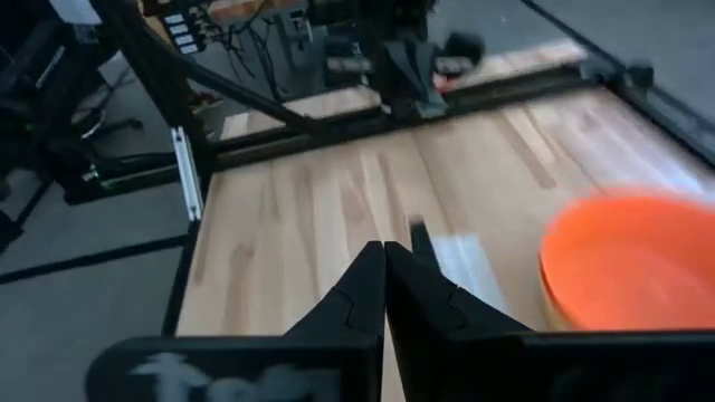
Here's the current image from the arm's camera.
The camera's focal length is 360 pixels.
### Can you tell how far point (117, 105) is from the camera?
The depth is 282.8 cm.

